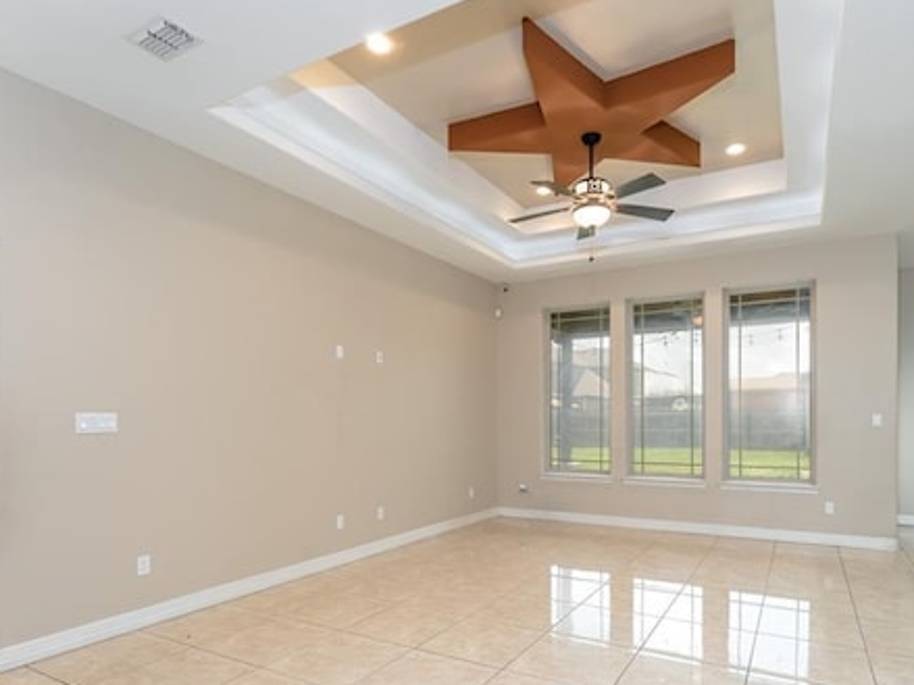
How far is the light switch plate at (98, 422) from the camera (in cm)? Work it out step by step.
Edges: (74, 423), (118, 423)
Physical size ≈ 27.4 cm
Apparent size = 118 − 74 = 44 px
Focal length ≈ 550 px
Depth = focal length × physical size / apparent size = 550 × 27.4 / 44 = 342.5 cm
